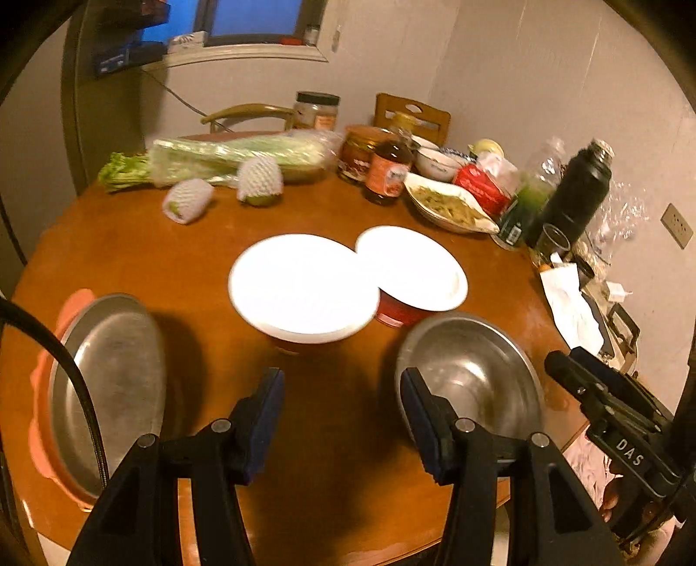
Question: How much greater is the camera distance to the spot at pixel x=505, y=429 than to the spot at pixel x=135, y=353?
Answer: 5.1 cm

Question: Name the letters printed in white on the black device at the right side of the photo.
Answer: DAS

Question: Give me the depth of the dark sauce bottle @ x=386, y=173.
Answer: 35.7 cm

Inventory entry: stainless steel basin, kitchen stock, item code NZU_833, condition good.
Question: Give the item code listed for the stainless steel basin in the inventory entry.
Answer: NZU_833

Question: depth from camera for the spot at pixel x=554, y=303
Answer: 31.9 cm

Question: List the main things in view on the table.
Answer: The table holds metal basins, white-topped tubs, bagged celery, two items in foam netting, jars, bottles and a dish of food.

Question: If I'm looking through this camera, how far away is the round wooden table @ x=182, y=257?
Answer: 25.2 cm

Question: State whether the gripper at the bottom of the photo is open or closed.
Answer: Open

